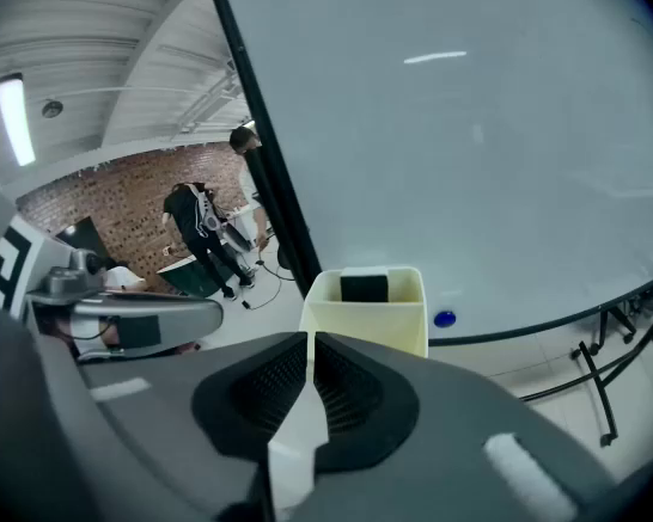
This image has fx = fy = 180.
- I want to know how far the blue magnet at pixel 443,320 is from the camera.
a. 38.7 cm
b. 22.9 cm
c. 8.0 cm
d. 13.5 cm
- b. 22.9 cm
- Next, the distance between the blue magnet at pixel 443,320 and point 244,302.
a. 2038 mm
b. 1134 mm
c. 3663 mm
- a. 2038 mm
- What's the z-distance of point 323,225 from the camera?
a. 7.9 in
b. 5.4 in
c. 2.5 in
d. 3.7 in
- a. 7.9 in
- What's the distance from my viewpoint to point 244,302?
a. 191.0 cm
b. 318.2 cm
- a. 191.0 cm
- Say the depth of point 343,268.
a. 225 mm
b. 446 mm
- a. 225 mm
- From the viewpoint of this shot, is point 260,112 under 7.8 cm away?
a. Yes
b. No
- b. No
